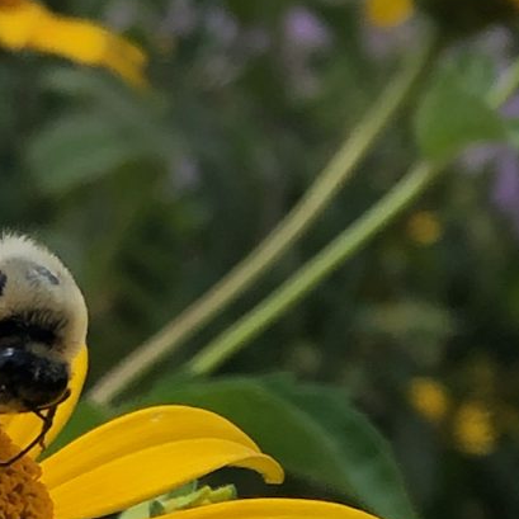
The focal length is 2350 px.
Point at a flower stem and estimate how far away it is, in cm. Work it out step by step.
Position in the image: (279, 232)
Opposite edges: (108, 401), (438, 46)
Span in pixels = √((438 − 108)² + (401 − 46)²) = 485 px
Actual span ≈ 4.8 cm
Depth = focal length × actual span / span in pixels = 2350 × 4.8 / 485 = 23.3 cm
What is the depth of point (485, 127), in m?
0.211
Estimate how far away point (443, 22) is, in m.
0.259
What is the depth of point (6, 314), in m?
0.156
